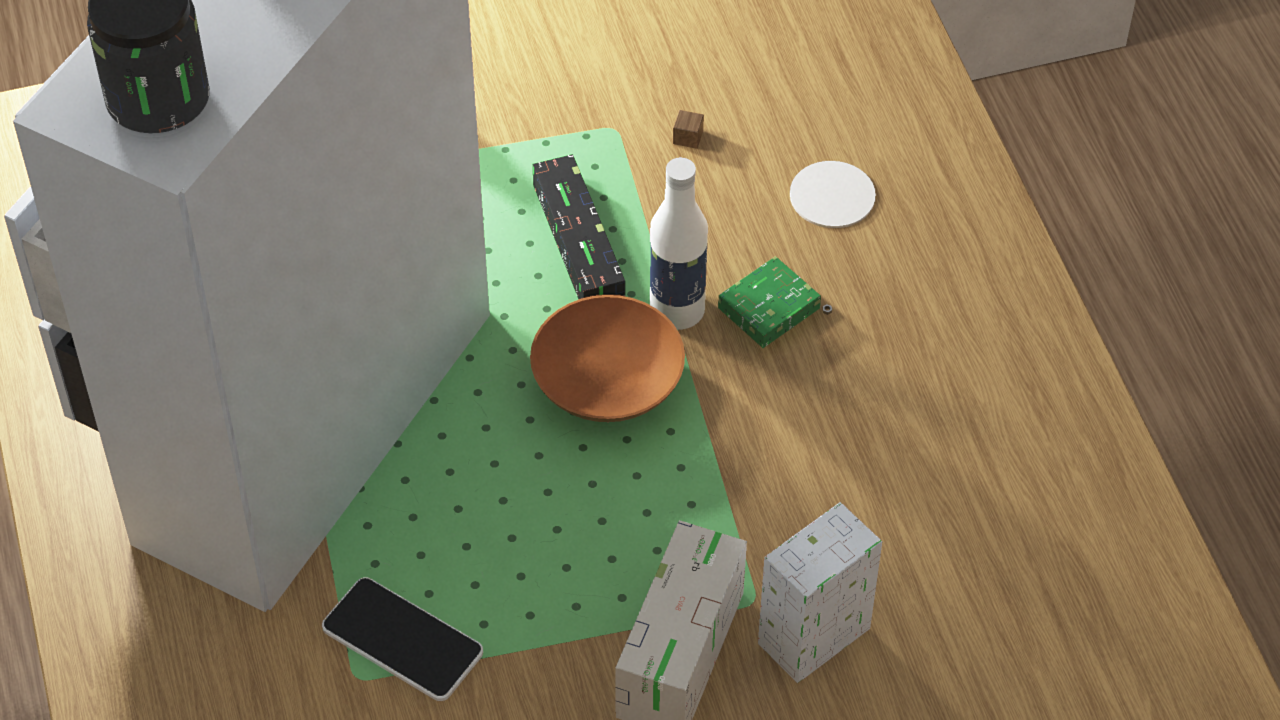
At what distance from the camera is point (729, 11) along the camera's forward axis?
10.347ft

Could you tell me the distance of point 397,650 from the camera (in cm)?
261.6

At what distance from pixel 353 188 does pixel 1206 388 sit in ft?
5.48

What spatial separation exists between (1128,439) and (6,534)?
1575 millimetres

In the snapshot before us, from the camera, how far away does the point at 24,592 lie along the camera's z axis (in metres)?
3.50

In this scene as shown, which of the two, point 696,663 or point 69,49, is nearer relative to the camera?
point 696,663

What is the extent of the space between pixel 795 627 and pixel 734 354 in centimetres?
41.1

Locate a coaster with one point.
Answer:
[832, 194]

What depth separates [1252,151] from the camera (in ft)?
13.03

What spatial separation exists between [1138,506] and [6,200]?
1.29 metres

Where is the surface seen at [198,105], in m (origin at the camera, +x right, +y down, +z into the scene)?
(-0.363, -0.209, 2.173)

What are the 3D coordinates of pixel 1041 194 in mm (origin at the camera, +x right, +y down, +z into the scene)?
(595, -245, 3919)

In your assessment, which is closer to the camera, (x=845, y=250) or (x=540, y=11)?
(x=845, y=250)

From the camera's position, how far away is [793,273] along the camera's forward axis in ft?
9.46

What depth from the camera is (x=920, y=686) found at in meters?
2.60

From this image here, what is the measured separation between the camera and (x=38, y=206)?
2268mm

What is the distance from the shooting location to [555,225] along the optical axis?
2913mm

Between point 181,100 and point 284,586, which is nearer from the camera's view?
point 181,100
